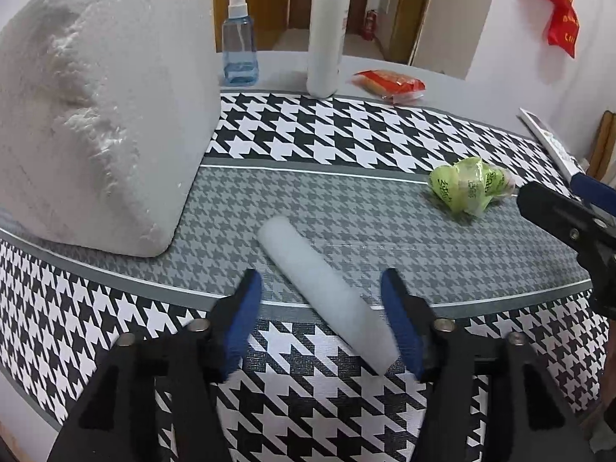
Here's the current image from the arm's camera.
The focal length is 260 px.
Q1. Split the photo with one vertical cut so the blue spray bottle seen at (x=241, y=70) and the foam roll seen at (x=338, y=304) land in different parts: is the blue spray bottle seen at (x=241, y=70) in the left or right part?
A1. Left.

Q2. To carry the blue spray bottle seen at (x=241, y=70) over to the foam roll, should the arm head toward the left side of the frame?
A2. No.

